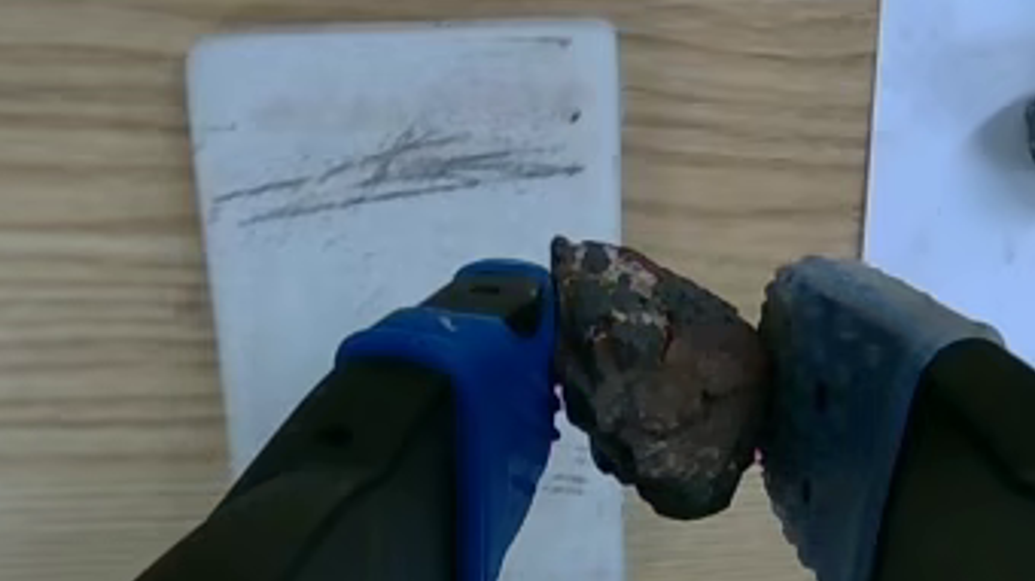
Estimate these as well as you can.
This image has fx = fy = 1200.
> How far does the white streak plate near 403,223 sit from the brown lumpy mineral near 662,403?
0.062 meters.
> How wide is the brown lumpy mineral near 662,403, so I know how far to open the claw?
0.023 meters.
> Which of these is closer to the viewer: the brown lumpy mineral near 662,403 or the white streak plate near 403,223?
The brown lumpy mineral.
